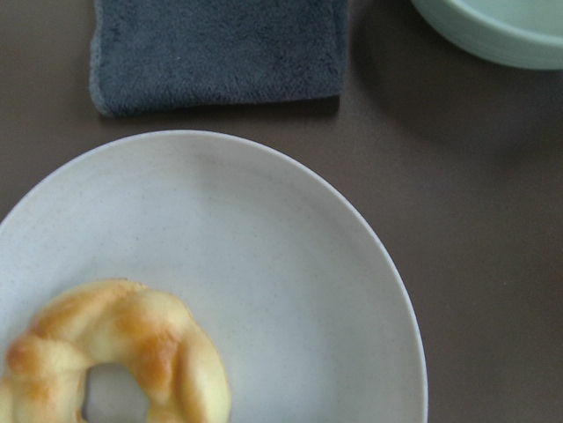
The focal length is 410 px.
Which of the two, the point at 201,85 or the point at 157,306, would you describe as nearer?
the point at 157,306

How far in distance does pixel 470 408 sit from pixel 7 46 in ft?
0.97

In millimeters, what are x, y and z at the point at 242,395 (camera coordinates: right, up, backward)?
(-18, -82, -181)

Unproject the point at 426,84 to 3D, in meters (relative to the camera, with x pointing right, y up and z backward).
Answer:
(0.068, 0.059, -0.192)

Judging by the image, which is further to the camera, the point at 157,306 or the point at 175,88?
the point at 175,88

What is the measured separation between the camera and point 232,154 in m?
0.19

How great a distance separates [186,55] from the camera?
0.21 meters

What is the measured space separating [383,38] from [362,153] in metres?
0.06

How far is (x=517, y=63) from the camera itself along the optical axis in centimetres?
16.9

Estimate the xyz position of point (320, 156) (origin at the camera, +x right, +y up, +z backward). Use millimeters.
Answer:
(18, 25, -193)

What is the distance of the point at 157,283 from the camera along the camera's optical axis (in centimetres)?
19.5

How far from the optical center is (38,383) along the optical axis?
17.1 centimetres

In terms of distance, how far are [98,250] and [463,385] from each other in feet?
0.58

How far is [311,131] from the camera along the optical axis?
0.20 meters

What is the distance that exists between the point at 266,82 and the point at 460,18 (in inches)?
3.50

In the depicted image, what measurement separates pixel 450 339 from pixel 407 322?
0.075 ft

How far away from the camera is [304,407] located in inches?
6.93

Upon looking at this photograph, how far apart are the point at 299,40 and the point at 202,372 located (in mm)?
160

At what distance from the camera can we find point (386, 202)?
185 mm

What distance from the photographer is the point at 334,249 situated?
0.18m

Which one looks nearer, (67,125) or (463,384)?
(463,384)
